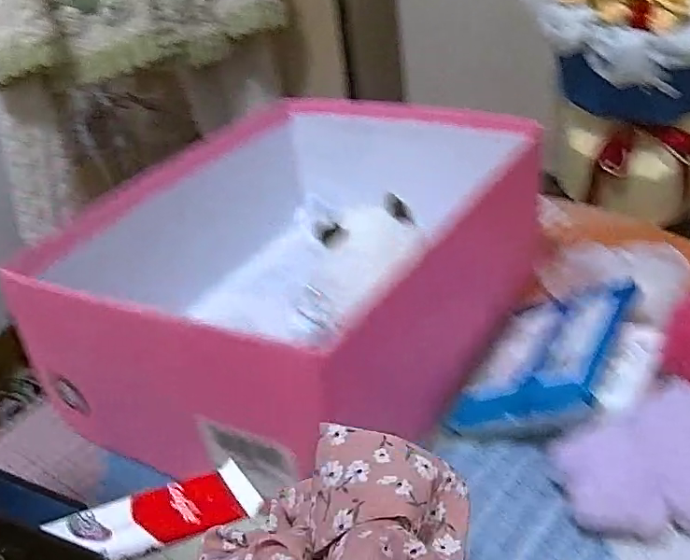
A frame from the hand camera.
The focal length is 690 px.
Tell me if the point at x=653, y=93 is beyond 70 inches from the camera.
(A) Yes (B) No
Answer: B
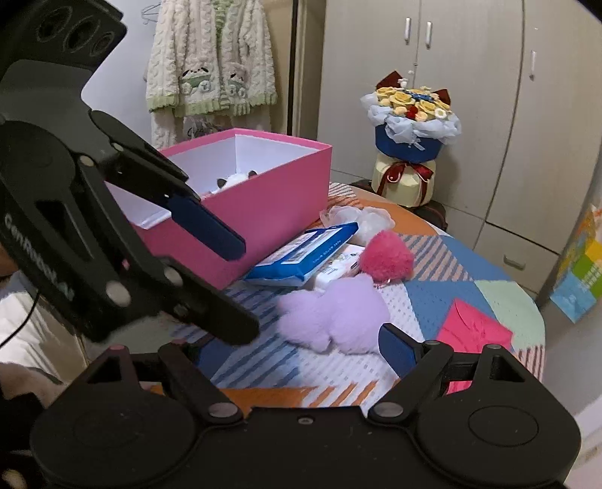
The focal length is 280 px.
Tell me if the point at x=189, y=94 is beyond 80 inches from the camera.
(A) Yes (B) No
Answer: B
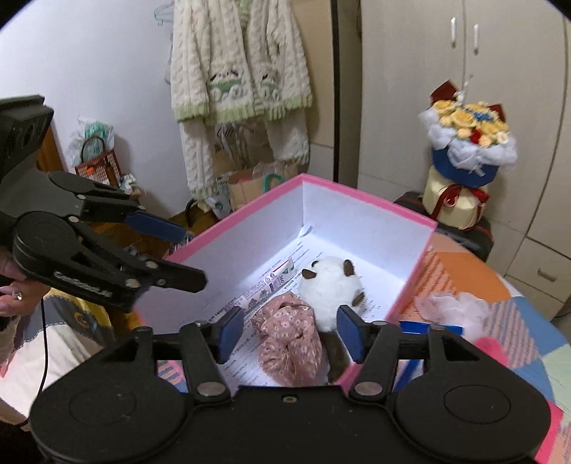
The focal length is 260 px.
Tell me if the point at x=147, y=106 is beyond 20 inches from the camera.
(A) No (B) Yes
Answer: B
